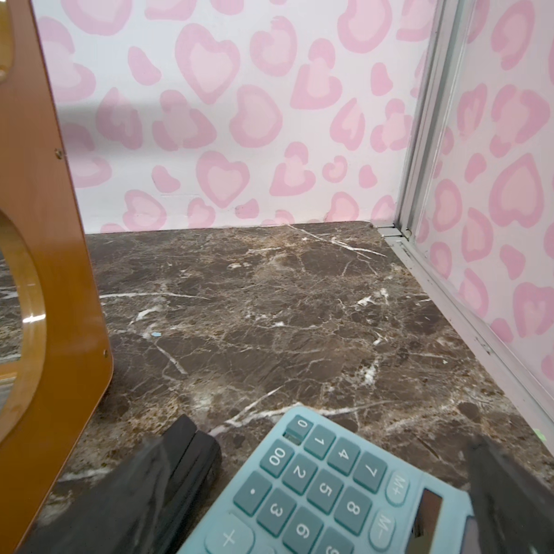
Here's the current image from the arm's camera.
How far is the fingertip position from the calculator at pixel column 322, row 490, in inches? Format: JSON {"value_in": 3.6}
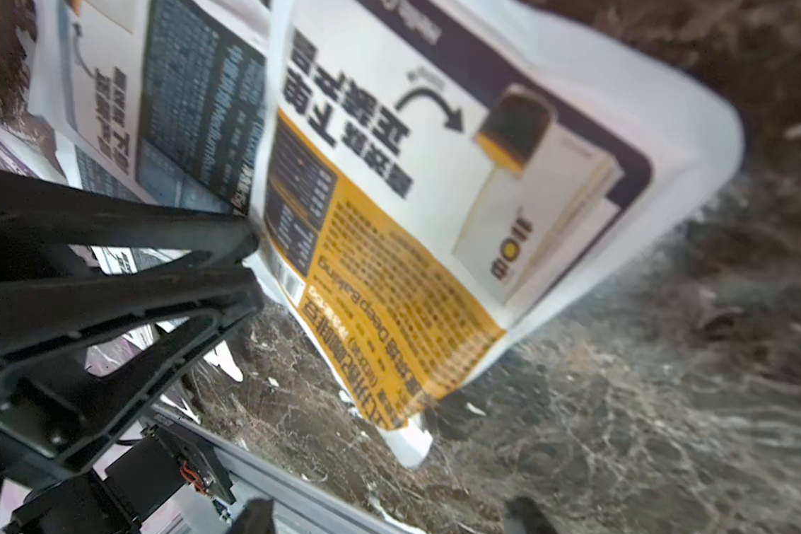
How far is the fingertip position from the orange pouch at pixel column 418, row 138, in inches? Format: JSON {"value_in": 2.9}
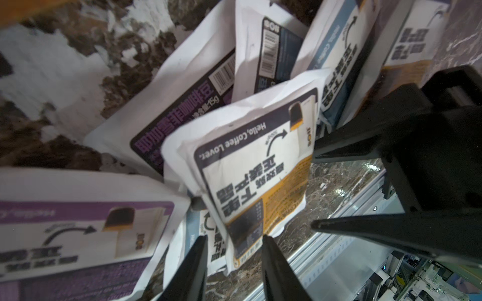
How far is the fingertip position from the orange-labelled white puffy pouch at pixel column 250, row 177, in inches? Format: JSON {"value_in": 1.5}
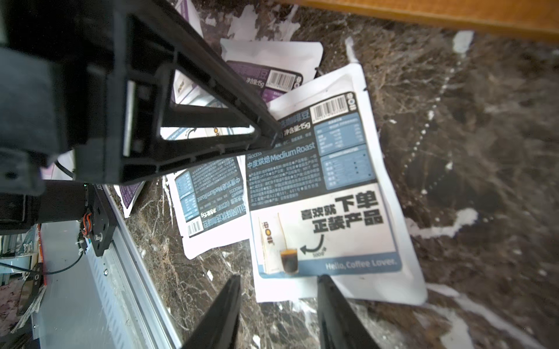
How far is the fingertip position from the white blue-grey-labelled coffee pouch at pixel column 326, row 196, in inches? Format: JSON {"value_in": 2.1}
